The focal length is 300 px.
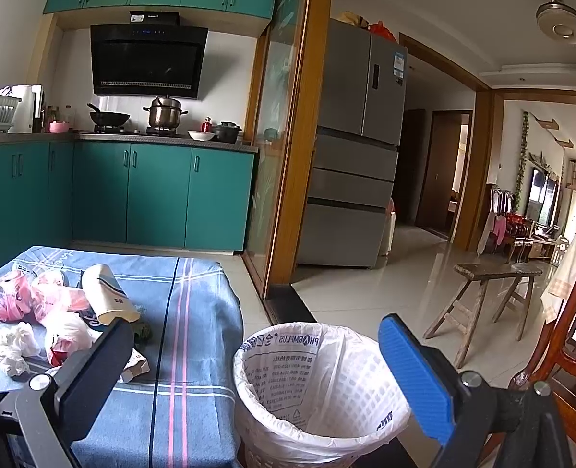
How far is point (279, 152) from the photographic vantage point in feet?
5.102

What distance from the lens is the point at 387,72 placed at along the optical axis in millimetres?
1883

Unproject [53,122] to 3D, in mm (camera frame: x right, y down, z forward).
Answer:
(-1427, -701, 1297)

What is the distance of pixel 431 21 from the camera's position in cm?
225.9

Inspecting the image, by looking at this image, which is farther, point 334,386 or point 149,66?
point 149,66

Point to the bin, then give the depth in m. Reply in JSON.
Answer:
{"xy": [319, 397], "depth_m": 0.540}

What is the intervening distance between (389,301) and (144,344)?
1728mm

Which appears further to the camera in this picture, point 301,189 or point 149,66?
point 149,66

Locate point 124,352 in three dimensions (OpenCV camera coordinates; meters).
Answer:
(-0.062, 0.046, 0.094)

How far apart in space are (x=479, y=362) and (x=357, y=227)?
1.303 meters

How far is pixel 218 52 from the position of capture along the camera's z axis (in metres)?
2.117

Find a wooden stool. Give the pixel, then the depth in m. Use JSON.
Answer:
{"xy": [493, 272], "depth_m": 1.157}

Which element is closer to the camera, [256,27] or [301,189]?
[301,189]

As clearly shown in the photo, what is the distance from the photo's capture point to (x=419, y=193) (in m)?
4.623

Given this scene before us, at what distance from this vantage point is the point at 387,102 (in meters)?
1.953

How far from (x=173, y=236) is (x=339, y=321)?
124.8cm

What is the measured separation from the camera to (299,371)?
53.3cm

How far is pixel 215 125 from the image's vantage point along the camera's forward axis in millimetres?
2068

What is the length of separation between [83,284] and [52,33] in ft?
7.852
